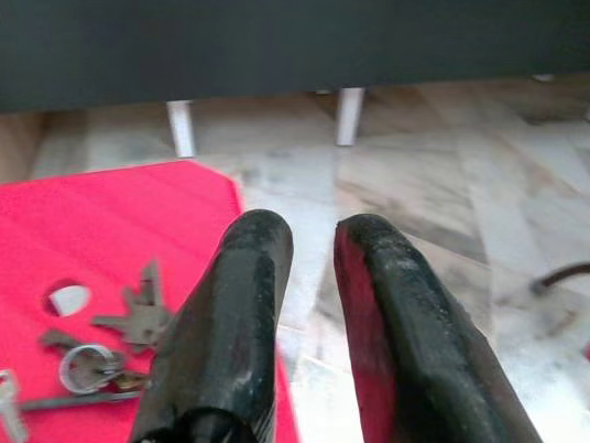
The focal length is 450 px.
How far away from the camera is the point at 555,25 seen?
92.5 centimetres

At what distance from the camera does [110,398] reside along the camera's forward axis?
9.97 inches

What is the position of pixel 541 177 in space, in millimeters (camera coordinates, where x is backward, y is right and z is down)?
(-1116, 611, -109)

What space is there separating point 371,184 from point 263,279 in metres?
1.021

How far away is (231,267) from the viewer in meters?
0.068

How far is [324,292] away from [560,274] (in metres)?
0.431

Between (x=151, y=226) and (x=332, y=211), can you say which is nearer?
(x=151, y=226)

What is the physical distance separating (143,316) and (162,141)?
3.057 feet

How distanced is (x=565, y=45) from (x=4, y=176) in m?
1.228

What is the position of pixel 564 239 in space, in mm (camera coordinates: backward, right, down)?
(-977, 582, 39)

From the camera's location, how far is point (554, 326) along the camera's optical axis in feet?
2.741

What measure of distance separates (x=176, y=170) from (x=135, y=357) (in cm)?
18.9

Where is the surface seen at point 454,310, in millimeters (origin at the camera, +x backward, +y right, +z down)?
(-65, 23, 13)

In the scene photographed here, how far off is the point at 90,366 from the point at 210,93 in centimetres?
71.7

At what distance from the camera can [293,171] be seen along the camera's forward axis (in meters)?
1.086

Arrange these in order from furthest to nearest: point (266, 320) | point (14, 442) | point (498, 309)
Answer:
point (498, 309), point (14, 442), point (266, 320)

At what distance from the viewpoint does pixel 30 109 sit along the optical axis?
83.2 cm

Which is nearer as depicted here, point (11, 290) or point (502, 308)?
point (11, 290)

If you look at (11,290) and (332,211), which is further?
(332,211)

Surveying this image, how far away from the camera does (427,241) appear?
3.121 feet

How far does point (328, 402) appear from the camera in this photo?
71.8 centimetres

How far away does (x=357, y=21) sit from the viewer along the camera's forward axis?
0.842 meters

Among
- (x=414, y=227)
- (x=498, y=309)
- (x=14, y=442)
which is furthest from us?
(x=414, y=227)
